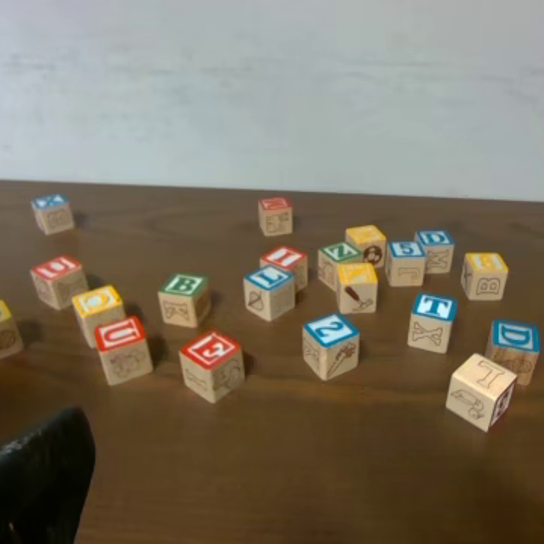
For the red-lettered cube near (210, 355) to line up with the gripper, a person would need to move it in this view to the right.
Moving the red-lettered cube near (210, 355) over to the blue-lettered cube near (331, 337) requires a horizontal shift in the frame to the right.
